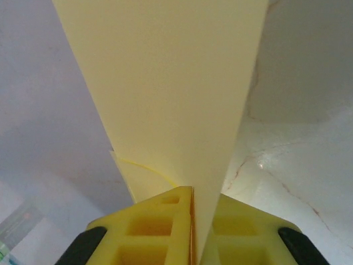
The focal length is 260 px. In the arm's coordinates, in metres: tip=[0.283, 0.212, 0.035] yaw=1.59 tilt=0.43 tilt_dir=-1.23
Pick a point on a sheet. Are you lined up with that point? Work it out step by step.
Sheet: at (163, 45)
Where the gripper would land: (214, 157)
Offset right in the picture ≈ -0.021 m
Offset up in the picture ≈ 0.046 m
Picture right, in the arm's axes = (cos(yaw), sin(yaw)) = (cos(1.59), sin(1.59)) = (-0.019, 1.000)
Picture up, in the arm's axes = (-sin(yaw), cos(yaw)) = (-1.000, -0.019)
Move = offset right × picture right + offset up × picture up = -0.021 × (-0.019, 1.000) + 0.046 × (-1.000, -0.019) = (-0.046, -0.022) m
Goal = tip + move = (0.283, 0.212) + (-0.046, -0.022) = (0.237, 0.190) m
Length of the move = √((-0.046)² + (-0.022)²) = 0.051 m
Lined up (within 0.02 m)? 0.051 ≥ 0.02, so no
